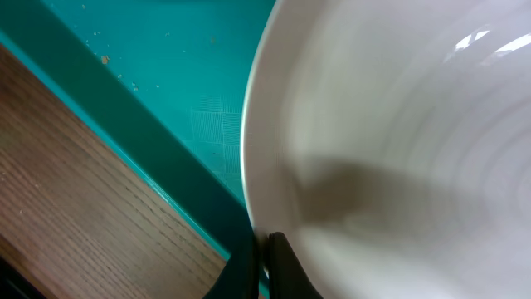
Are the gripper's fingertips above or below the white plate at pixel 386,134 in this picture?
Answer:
Below
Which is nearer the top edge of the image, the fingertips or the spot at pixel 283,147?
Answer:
The spot at pixel 283,147
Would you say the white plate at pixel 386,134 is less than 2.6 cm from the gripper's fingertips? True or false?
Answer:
False
